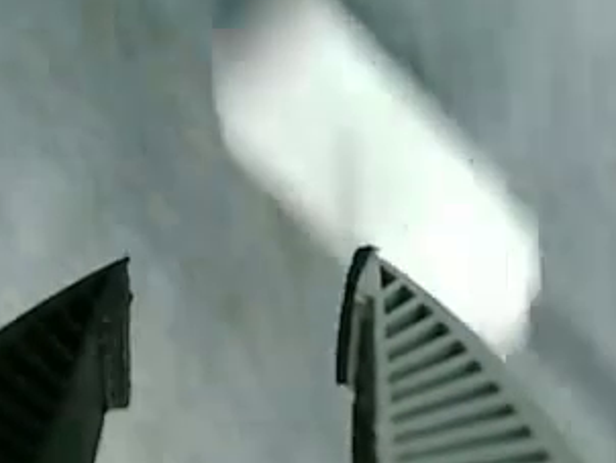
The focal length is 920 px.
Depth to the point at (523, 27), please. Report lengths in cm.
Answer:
Approx. 14.4 cm
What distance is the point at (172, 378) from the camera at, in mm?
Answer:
Approx. 165 mm
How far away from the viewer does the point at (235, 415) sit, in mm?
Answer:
Approx. 167 mm
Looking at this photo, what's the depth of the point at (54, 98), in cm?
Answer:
Approx. 14.5 cm
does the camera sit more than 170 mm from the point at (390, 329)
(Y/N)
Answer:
N
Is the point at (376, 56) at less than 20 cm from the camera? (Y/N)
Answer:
Y
